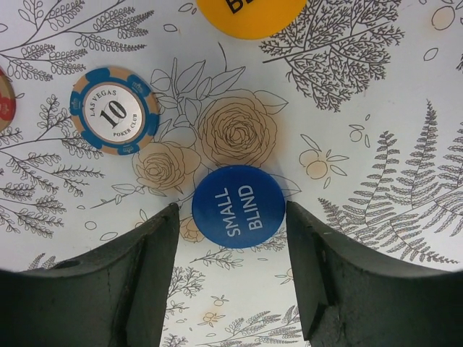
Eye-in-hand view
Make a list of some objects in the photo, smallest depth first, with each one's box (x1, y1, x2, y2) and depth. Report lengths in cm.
yellow blind button: [197, 0, 307, 39], 11.5 cm
red poker chip: [0, 69, 16, 132], 12.5 cm
blue poker chip: [70, 67, 159, 155], 12.8 cm
blue poker chip: [192, 166, 285, 249], 13.9 cm

